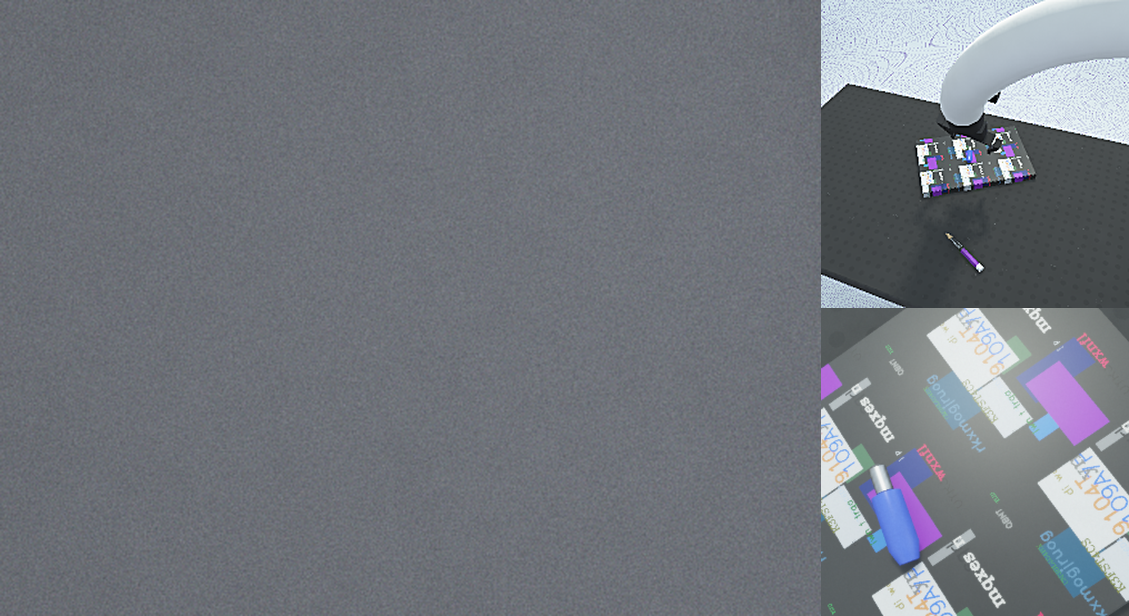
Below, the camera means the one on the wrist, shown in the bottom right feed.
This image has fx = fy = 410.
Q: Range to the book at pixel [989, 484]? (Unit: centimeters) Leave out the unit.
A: 18.8
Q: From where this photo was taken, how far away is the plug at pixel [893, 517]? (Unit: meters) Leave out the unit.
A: 0.173
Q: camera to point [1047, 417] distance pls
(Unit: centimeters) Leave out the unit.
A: 19.3
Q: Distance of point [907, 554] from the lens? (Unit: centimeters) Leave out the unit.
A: 17.2
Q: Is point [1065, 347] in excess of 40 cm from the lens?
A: no
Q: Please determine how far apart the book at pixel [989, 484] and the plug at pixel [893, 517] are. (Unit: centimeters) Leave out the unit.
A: 4.6
